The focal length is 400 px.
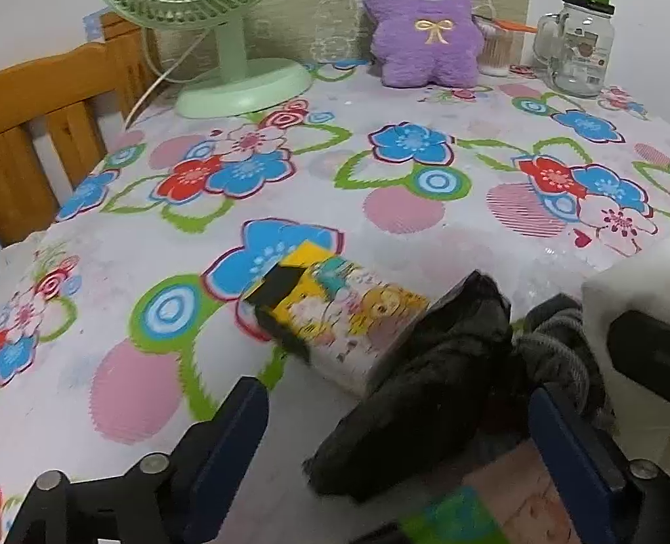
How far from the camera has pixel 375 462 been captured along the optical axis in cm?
11.9

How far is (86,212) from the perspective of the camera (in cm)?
29.9

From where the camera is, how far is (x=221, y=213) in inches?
10.78

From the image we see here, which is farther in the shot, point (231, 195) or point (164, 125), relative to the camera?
point (164, 125)

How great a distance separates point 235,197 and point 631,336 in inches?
10.34

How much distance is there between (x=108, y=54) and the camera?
46.0cm

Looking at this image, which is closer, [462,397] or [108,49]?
[462,397]

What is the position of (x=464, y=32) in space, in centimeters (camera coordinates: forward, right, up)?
(40.0, 14.2, 28.5)

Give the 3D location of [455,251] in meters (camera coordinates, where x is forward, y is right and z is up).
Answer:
(0.229, 0.070, 0.012)

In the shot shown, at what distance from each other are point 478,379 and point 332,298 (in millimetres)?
77

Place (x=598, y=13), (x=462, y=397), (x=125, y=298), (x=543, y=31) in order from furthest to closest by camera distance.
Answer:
(x=543, y=31)
(x=598, y=13)
(x=125, y=298)
(x=462, y=397)

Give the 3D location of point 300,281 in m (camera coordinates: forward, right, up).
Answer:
(0.188, -0.016, -0.004)

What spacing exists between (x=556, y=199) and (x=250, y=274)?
21.9 cm

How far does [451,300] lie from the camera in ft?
0.471

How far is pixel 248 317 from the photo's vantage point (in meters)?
0.207

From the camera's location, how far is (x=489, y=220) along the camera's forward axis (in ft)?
0.811

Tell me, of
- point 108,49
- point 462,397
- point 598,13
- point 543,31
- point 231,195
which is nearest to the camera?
point 462,397

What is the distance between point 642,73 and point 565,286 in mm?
644

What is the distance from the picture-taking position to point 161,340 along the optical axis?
7.88 inches

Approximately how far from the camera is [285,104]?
1.375 feet

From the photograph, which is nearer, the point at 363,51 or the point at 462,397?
the point at 462,397

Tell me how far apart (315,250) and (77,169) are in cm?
62.4

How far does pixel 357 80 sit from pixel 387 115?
0.122 m
